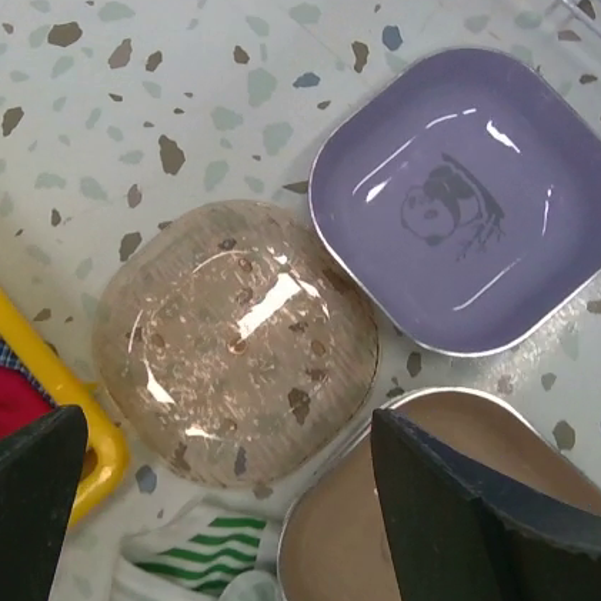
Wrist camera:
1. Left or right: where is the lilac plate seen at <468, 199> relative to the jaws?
right
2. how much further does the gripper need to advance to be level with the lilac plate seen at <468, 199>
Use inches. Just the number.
7.2
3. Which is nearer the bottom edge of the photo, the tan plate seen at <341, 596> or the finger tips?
The tan plate seen at <341, 596>
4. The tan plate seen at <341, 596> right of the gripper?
Yes
